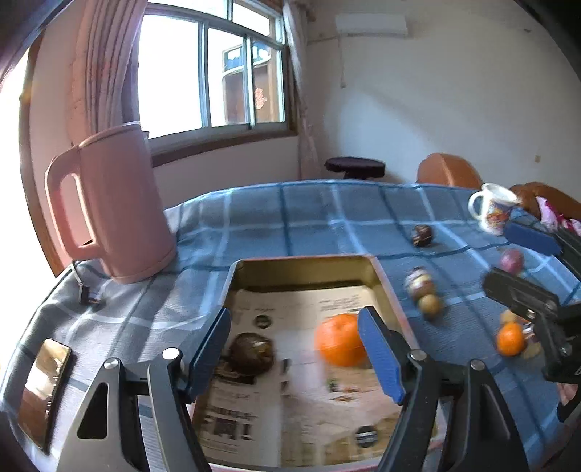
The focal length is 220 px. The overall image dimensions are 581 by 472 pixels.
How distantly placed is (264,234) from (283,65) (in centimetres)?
234.1

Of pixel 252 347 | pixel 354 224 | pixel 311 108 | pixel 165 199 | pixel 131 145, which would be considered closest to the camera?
pixel 252 347

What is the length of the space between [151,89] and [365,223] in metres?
1.29

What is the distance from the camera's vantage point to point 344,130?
7.496 feet

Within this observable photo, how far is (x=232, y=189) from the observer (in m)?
0.43

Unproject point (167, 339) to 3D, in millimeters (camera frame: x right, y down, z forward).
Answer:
(-129, 92, 192)

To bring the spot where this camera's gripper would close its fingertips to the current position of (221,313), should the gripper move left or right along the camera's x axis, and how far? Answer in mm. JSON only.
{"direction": "left", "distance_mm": 35}

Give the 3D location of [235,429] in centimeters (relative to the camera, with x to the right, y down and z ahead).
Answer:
(-4.1, 12.9, 11.8)

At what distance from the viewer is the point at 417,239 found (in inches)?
12.88

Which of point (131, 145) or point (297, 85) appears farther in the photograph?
point (297, 85)

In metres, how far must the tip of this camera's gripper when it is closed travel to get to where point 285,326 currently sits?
0.09

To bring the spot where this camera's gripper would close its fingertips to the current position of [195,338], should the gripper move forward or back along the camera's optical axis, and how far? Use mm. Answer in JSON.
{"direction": "back", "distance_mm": 47}

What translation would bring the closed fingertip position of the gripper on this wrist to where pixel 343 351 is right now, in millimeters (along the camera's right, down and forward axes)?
(38, 41, 22)

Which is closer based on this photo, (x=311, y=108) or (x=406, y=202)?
(x=406, y=202)

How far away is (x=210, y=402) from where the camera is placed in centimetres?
13.2

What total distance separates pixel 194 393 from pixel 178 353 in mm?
17

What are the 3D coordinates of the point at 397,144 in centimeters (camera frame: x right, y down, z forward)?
(117.8, -118.8, 209.7)

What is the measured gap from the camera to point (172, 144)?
102.5cm

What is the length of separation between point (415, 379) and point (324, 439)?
0.344 feet

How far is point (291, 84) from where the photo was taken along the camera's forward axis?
189.8cm

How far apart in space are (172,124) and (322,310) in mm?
1356

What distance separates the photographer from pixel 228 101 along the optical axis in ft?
4.55

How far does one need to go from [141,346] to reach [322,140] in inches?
107.90

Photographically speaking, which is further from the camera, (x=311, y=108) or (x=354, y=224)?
(x=311, y=108)

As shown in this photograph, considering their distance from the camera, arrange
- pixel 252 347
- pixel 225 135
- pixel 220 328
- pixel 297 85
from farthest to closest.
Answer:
pixel 297 85
pixel 225 135
pixel 252 347
pixel 220 328

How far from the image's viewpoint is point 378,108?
1976 millimetres

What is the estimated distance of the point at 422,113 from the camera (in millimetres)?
1764
